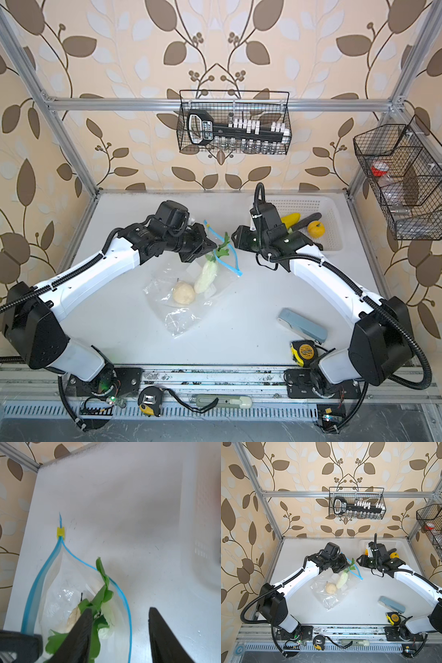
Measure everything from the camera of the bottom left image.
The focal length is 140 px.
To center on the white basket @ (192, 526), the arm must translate right.
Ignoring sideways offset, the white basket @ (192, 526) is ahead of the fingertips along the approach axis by 0.09 meters.
